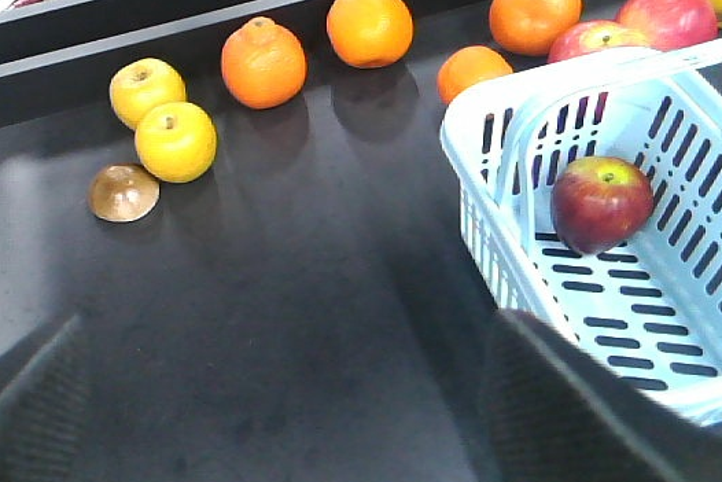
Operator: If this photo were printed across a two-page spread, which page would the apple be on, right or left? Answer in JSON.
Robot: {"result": "right"}
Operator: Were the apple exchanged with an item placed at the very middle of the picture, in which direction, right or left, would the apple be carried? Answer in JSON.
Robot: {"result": "left"}
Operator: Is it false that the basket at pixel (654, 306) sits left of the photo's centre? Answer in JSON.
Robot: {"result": "yes"}
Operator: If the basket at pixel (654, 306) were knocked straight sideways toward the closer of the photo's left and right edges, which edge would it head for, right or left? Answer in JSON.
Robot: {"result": "right"}
